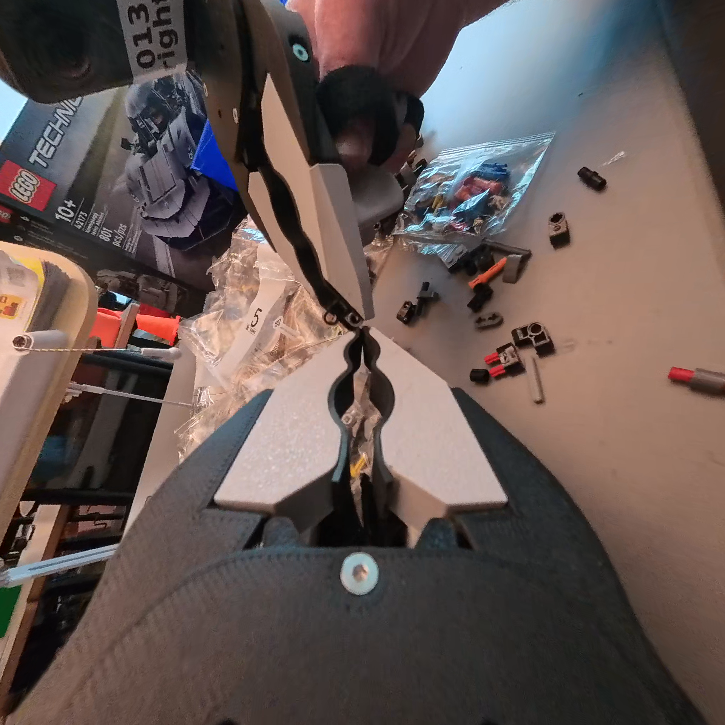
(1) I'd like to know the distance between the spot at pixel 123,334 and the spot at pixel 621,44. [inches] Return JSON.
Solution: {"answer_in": 68.8}
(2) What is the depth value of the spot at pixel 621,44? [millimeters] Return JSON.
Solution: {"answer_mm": 171}
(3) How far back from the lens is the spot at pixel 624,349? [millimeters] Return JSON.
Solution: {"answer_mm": 131}
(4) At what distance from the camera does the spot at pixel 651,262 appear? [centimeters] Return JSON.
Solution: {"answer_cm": 13.3}
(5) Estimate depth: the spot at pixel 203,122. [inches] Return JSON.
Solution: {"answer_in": 19.4}
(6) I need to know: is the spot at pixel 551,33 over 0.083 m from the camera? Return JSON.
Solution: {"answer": true}
